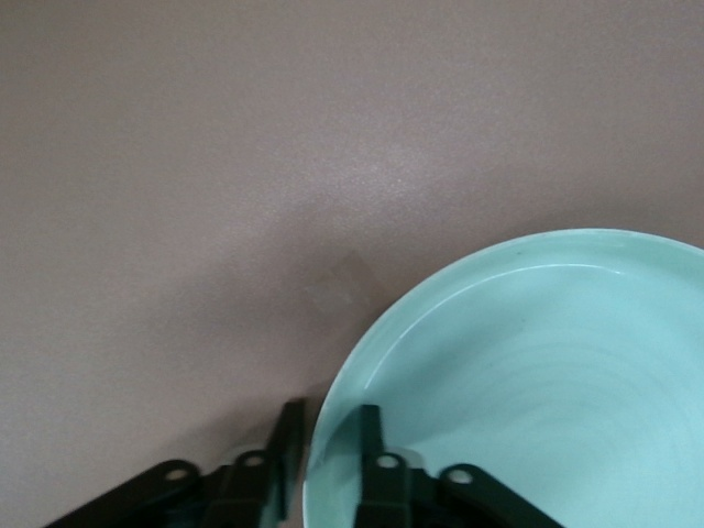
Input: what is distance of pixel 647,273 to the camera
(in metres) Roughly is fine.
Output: 0.15 m
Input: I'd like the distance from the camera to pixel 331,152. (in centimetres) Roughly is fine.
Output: 14 cm
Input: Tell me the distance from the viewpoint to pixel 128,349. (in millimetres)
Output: 148 mm
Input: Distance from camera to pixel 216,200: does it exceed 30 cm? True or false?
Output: False
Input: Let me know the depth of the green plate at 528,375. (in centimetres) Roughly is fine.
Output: 15 cm
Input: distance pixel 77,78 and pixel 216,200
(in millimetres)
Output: 61 mm
